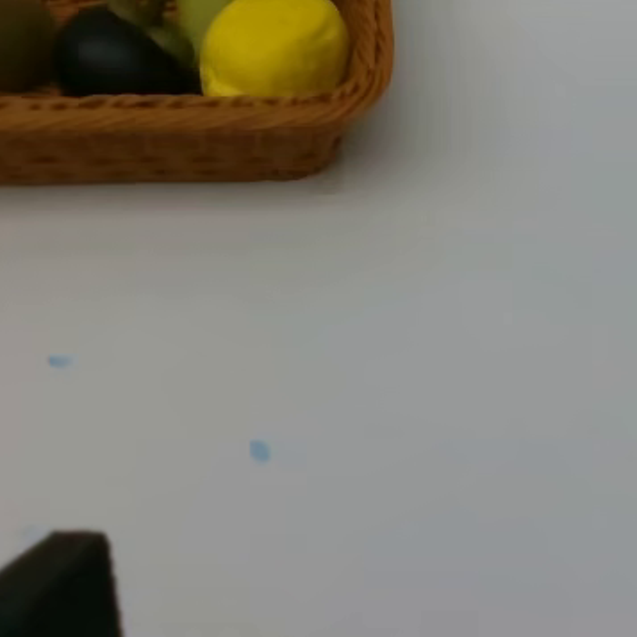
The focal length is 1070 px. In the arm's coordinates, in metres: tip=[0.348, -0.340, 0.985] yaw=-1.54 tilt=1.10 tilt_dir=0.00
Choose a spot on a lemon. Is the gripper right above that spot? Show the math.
Lemon: pixel (277, 41)
Spot straight below the gripper: below the picture
Offset right in the picture ~ -0.087 m
Offset up in the picture ~ 0.369 m
Picture right, in the arm's axes = (cos(yaw), sin(yaw)) = (cos(-1.54), sin(-1.54)) = (0.031, -1.000)
Picture up, in the arm's axes = (-sin(yaw), cos(yaw)) = (1.000, 0.031)
Move = offset right * picture right + offset up * picture up = -0.087 * (0.031, -1.000) + 0.369 * (1.000, 0.031) = (0.366, 0.098) m
Target = tip + move = (0.348, -0.340) + (0.366, 0.098) = (0.714, -0.242) m
Distance to move = sqrt(0.366**2 + 0.098**2) = 0.379 m
Lined up (within 0.02 m)? 0.379 >= 0.02, so no
